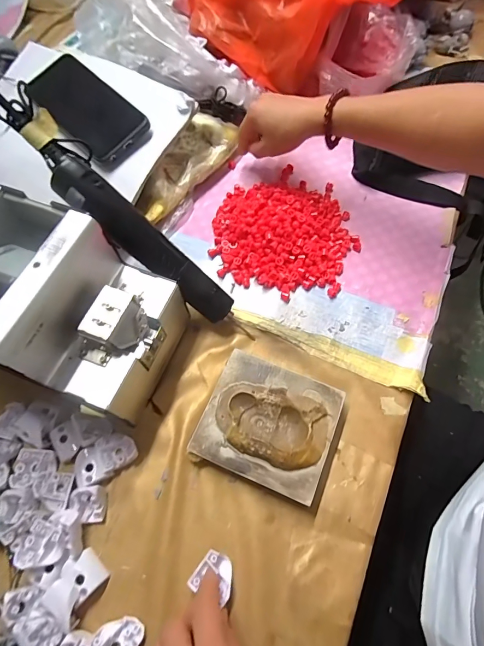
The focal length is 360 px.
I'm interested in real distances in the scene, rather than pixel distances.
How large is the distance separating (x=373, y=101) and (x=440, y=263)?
19.3cm

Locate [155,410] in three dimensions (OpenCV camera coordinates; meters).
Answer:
(-0.083, 0.084, 0.359)

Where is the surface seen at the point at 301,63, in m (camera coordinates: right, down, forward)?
(0.083, -0.357, 0.485)

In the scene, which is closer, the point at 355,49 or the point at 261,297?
the point at 261,297

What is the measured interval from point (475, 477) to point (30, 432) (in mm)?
437

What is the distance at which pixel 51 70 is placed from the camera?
462 mm

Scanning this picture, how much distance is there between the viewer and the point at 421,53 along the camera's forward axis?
0.57 meters

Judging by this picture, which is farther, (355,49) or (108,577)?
(355,49)

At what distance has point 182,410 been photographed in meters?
0.36

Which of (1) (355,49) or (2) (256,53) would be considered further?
(1) (355,49)

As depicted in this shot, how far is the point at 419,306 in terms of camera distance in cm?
39.4

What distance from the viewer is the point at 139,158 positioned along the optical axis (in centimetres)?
42.8

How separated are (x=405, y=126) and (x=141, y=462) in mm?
402

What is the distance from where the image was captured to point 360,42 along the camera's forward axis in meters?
0.57

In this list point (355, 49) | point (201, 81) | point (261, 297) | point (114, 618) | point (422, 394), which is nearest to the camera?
point (114, 618)

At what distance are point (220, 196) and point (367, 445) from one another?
1.143 ft

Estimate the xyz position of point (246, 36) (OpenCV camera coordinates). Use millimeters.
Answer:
(7, -397, 492)

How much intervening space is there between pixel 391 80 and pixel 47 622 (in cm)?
70.2

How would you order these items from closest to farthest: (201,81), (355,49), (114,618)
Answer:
(114,618) < (201,81) < (355,49)

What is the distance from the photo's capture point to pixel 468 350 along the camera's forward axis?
1148mm

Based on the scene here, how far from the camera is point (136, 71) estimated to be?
456 mm

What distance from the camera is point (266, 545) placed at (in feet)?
1.01

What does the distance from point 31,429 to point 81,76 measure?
425 mm
